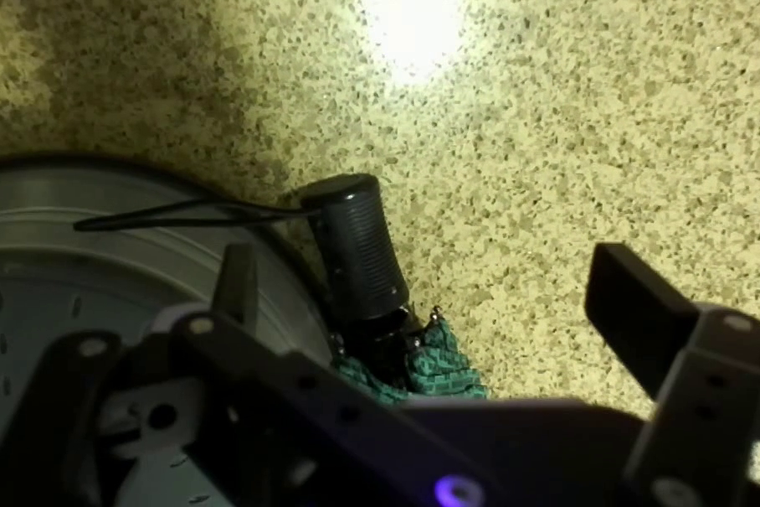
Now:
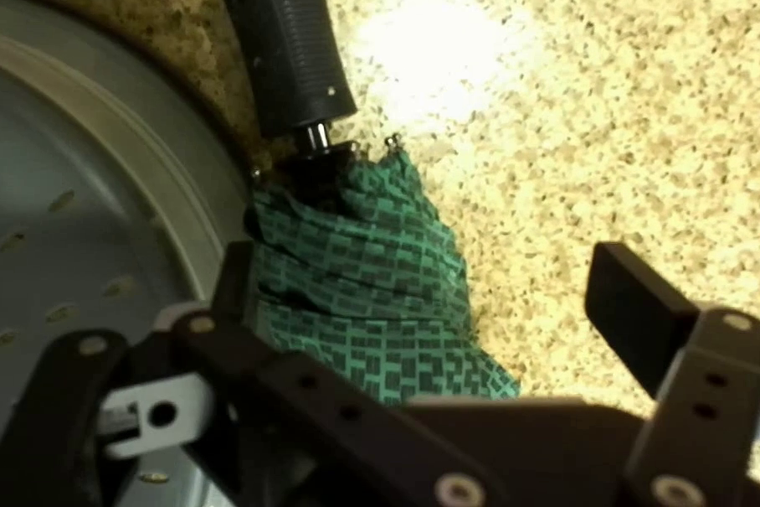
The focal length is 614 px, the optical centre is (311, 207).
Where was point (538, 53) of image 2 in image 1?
[558, 226]
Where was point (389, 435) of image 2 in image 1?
on the gripper
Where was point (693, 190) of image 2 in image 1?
hidden
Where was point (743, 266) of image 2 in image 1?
hidden
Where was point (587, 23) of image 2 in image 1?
[597, 203]
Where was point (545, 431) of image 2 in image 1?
on the gripper
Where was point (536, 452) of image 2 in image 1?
on the gripper
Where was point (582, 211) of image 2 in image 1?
[582, 340]
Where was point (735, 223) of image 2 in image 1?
hidden
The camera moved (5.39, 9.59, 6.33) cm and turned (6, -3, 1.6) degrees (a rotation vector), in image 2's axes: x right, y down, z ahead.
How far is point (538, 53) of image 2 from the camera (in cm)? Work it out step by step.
Same point in image 1: (558, 226)
Lens distortion: small
Corrected for the turn = (558, 226) rotated by (-6, 3, -1.6) degrees = (600, 284)
Shift in y = 284 - 53 = 231 px
Pixels from centre = 284 - 207 = 77 px
Depth = (focal length * move down - pixels from centre * move ahead) / shift = (614 * 9.59 - 77 * 6.33) / 231 = (5888.26 - 487.41) / 231 = 5400.85 / 231 = 23.4 cm
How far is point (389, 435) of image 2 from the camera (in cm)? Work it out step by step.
Same point in image 1: it moves with the camera, so can't triangulate
Depth: about 8.0 cm
